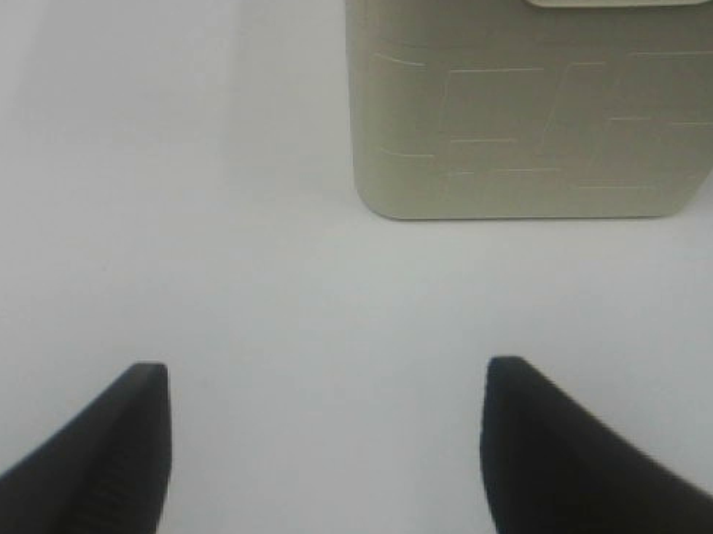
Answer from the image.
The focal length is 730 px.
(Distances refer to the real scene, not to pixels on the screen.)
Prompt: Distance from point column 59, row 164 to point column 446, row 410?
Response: 30.9 cm

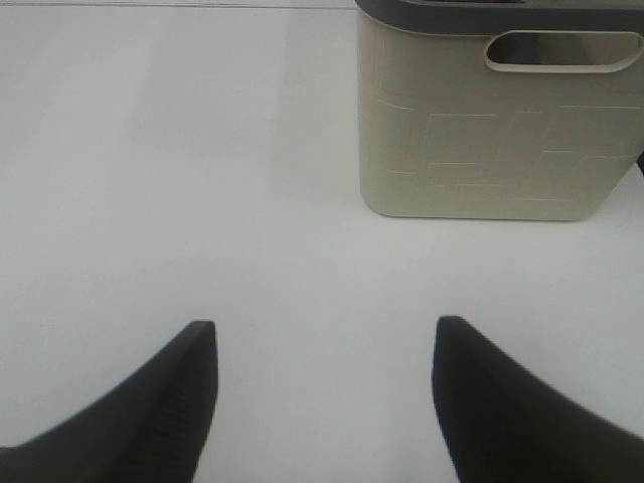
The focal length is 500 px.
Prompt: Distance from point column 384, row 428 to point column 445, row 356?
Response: 26.2 cm

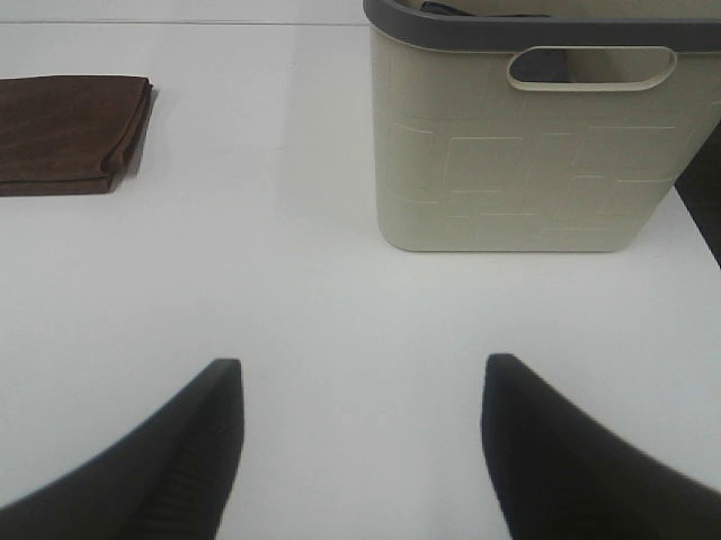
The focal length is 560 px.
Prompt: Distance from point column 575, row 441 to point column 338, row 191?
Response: 45.0 cm

